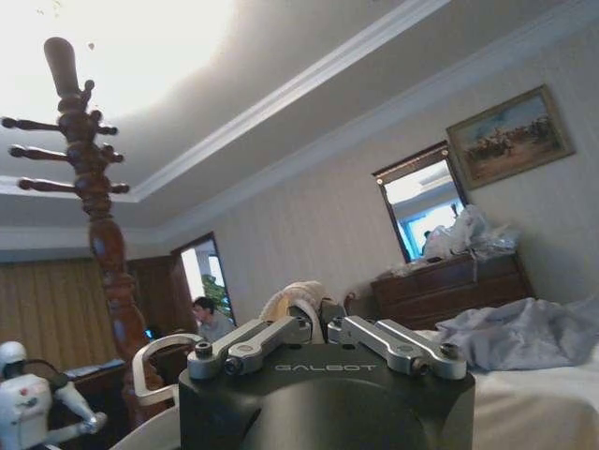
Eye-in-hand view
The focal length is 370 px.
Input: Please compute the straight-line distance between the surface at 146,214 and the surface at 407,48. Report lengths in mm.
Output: About 3548 mm
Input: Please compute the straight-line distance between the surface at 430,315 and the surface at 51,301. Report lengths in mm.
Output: About 4552 mm
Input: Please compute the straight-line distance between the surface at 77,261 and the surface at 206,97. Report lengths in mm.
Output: About 3556 mm
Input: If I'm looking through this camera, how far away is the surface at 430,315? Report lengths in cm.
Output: About 293 cm
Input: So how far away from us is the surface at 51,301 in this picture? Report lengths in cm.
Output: About 464 cm
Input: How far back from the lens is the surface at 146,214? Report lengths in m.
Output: About 4.67 m
